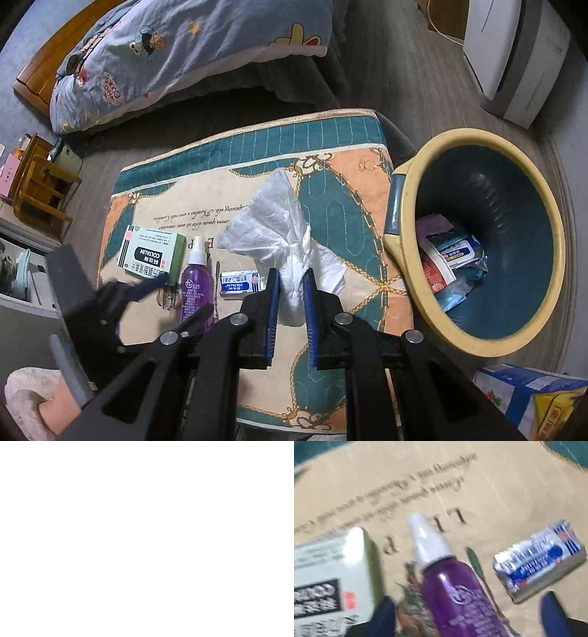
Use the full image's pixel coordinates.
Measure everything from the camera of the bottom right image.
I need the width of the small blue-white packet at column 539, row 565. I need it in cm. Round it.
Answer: 3 centimetres
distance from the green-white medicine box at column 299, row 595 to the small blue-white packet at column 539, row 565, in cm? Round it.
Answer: 15 centimetres
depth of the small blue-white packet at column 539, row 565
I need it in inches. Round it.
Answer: 6 inches
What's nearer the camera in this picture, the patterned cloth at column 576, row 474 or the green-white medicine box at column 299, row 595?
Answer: the green-white medicine box
